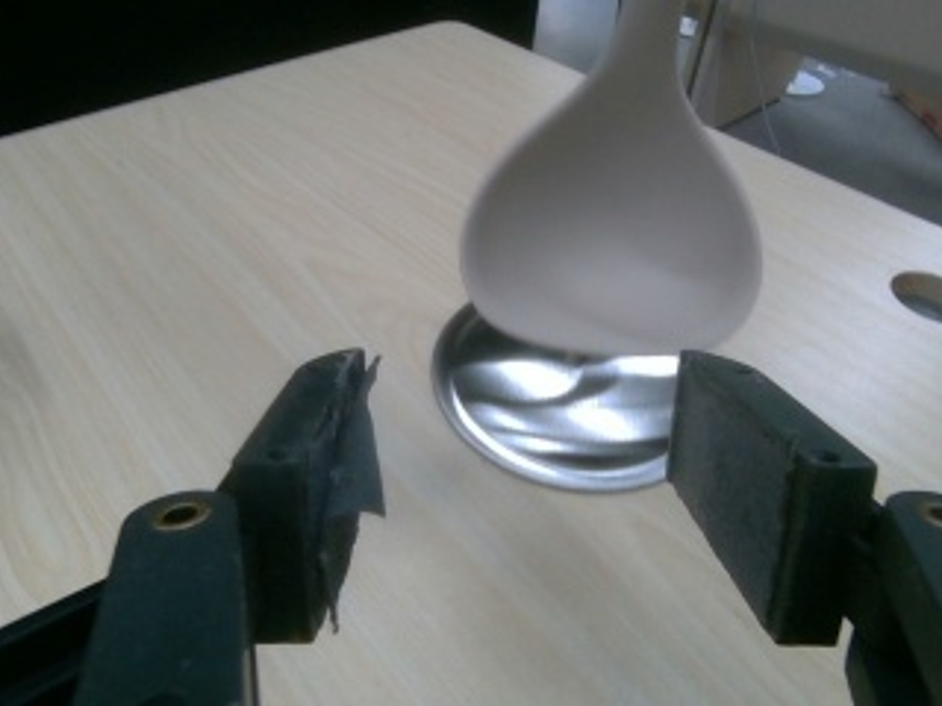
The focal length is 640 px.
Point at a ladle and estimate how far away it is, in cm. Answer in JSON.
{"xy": [610, 248], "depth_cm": 20.2}
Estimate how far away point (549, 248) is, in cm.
20.0
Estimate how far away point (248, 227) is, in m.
0.407
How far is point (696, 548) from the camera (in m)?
0.260
